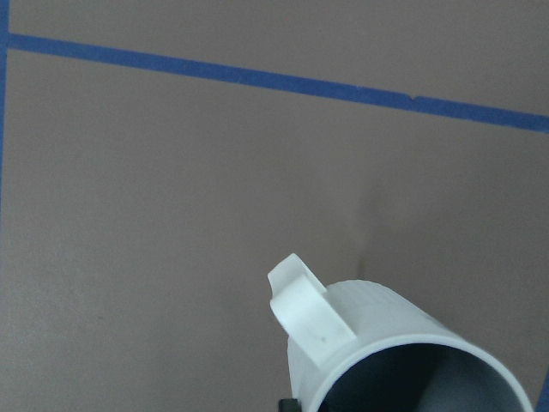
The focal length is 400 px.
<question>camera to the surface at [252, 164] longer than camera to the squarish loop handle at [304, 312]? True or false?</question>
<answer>true</answer>
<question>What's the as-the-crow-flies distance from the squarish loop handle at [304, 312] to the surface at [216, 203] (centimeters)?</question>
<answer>~12.5 centimeters</answer>
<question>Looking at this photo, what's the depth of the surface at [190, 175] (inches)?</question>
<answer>~10.3 inches</answer>
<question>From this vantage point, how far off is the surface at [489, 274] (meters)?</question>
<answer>~0.260 meters</answer>
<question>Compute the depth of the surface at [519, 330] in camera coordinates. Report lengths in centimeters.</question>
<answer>~26.6 centimeters</answer>
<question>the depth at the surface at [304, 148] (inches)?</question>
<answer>~10.0 inches</answer>
